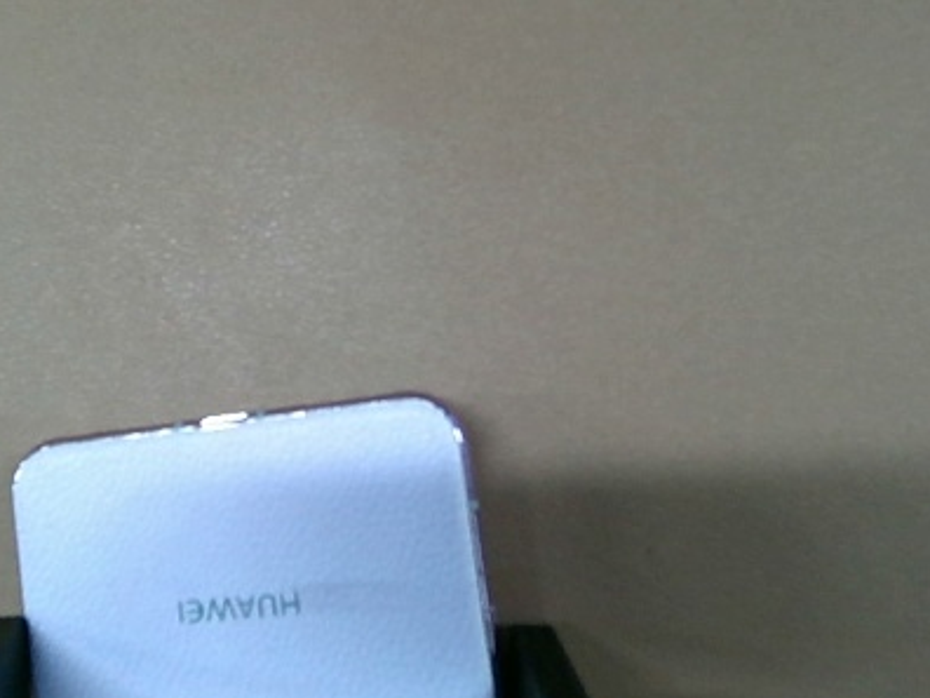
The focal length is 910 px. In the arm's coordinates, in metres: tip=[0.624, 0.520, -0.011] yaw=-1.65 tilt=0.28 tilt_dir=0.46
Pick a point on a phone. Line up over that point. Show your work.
Phone: pixel (254, 595)
Where the gripper would land: (277, 654)
Error right in the picture ≈ 0.002 m
Error up in the picture ≈ 0.014 m
Picture right, in the arm's axes = (cos(yaw), sin(yaw)) = (cos(-1.65), sin(-1.65)) = (-0.079, -0.997)
Picture up, in the arm's axes = (-sin(yaw), cos(yaw)) = (0.997, -0.079)
Move = error right * picture right + error up * picture up = 0.002 * (-0.079, -0.997) + 0.014 * (0.997, -0.079) = (0.014, -0.003) m
Target = tip + move = (0.624, 0.520) + (0.014, -0.003) = (0.638, 0.517) m
Length of the move = sqrt(0.014^2 + (-0.003)^2) = 0.014 m
Lined up already (within 0.02 m)? 0.014 < 0.02, so yes
